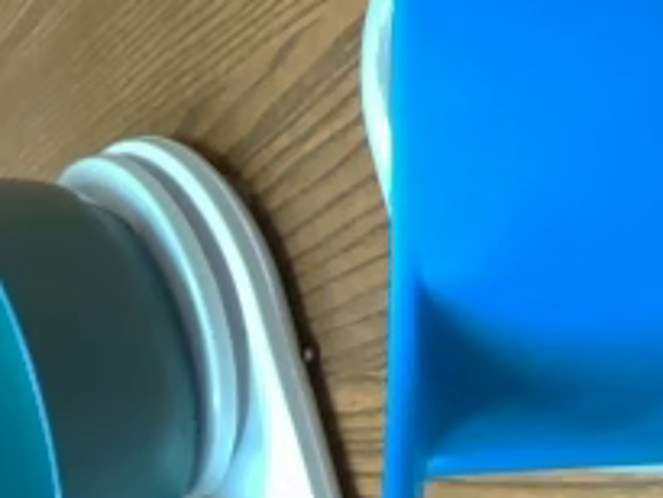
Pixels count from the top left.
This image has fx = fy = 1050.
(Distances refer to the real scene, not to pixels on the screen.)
For the log: distance between pixel (46, 98) and pixel (312, 147)? Answer: 21.7 centimetres
Looking at this photo, what's the depth of pixel (140, 305)? Answer: 36.1 centimetres
Who's closer to the camera, pixel (312, 147) or pixel (645, 379)? Answer: Pixel (645, 379)
how far away is pixel (59, 321) from the camera in this shot Answer: 33.6 centimetres
